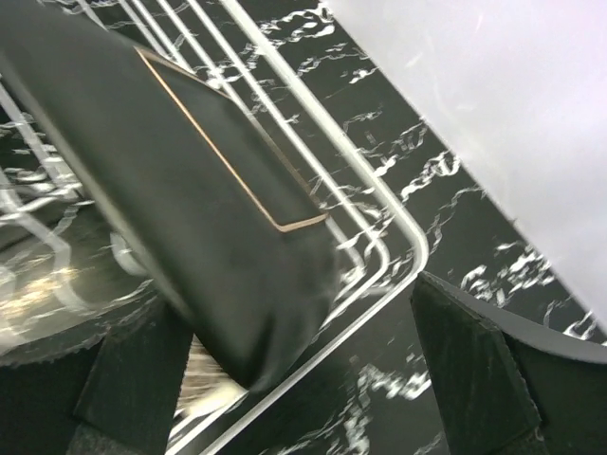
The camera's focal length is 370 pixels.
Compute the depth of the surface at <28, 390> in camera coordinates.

I'd say 0.060 m.

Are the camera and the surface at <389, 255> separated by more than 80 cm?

No

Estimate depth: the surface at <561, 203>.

Maybe 0.344 m.

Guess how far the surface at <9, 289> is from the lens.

0.253 m.

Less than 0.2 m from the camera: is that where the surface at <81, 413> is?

Yes

